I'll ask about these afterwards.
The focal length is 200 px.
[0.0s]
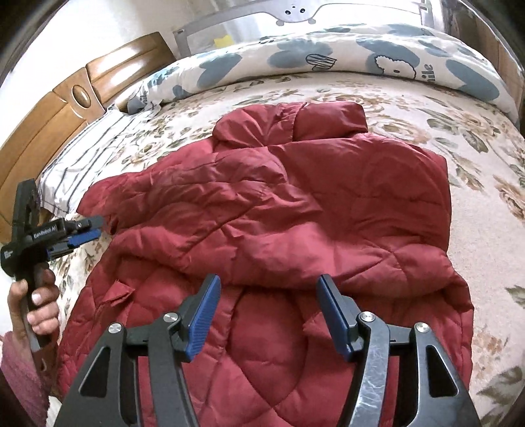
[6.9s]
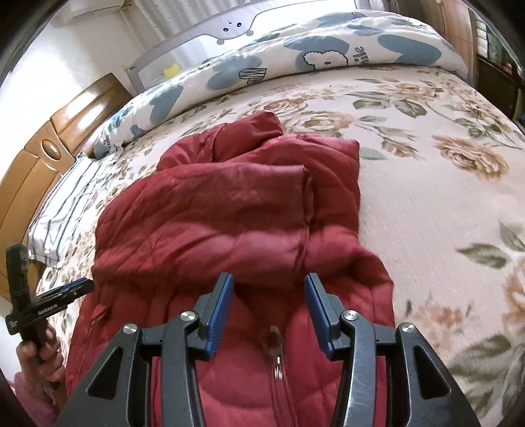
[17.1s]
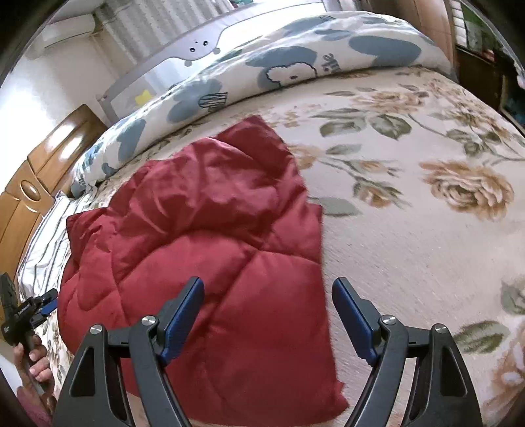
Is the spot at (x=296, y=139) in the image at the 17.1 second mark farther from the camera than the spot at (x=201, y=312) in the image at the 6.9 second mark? Yes
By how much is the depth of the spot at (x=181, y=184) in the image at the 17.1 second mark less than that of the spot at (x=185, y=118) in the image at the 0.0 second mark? 38.2 centimeters
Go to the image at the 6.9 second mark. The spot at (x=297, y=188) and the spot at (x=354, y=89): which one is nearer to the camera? The spot at (x=297, y=188)
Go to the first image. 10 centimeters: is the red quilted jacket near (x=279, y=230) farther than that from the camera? Yes
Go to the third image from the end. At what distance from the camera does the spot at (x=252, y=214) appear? Approximately 18.5 centimeters
